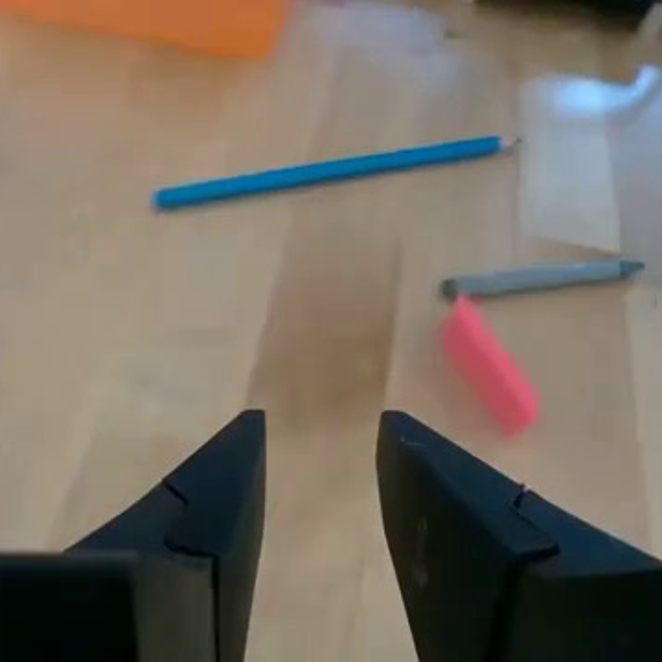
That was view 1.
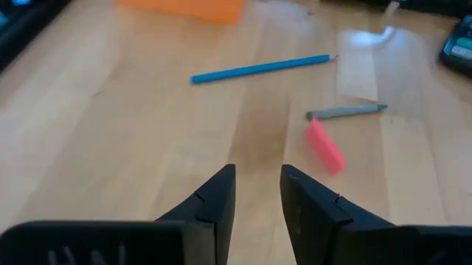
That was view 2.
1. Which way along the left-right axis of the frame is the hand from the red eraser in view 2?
Left
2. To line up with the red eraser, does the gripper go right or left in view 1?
Right
